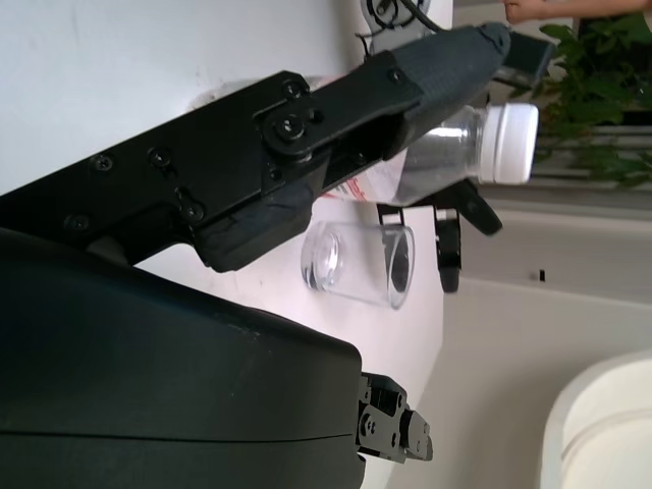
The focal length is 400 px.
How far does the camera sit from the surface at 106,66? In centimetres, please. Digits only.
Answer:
17.3
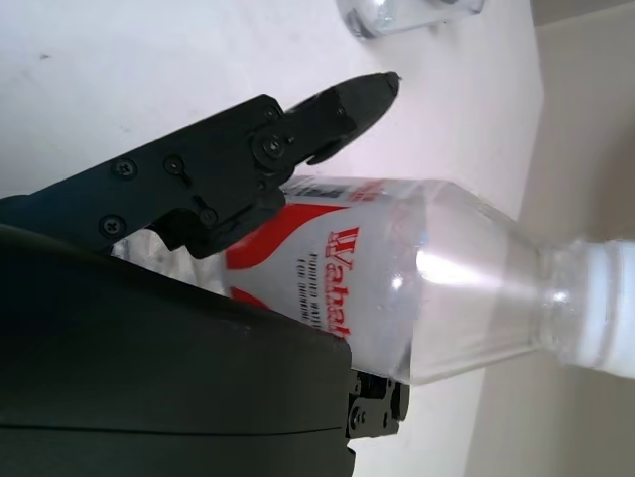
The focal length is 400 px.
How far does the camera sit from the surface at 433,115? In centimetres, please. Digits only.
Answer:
40.8
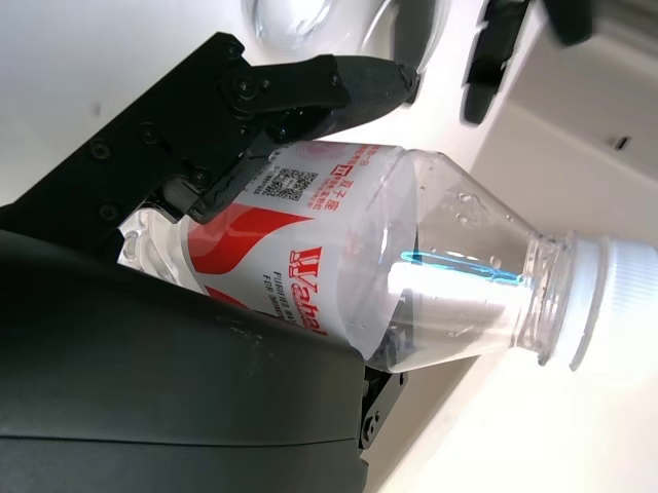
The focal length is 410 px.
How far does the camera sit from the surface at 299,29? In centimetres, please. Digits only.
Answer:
22.9
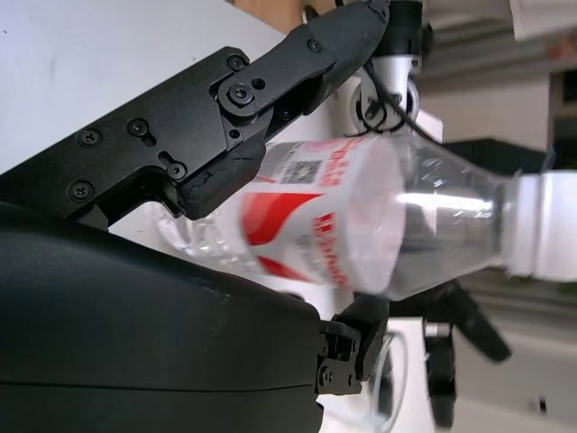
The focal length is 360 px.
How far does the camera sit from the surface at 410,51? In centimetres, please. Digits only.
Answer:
23.3
